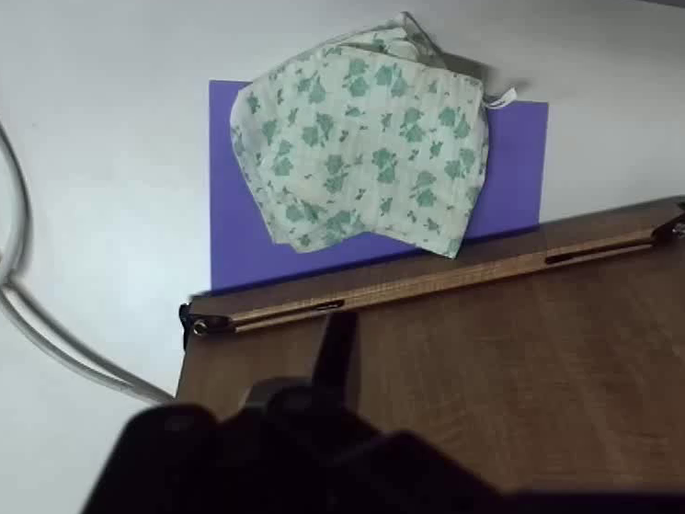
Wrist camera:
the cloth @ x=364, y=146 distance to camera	494 millimeters
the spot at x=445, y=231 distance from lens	507 millimeters
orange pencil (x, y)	No orange pencil visible
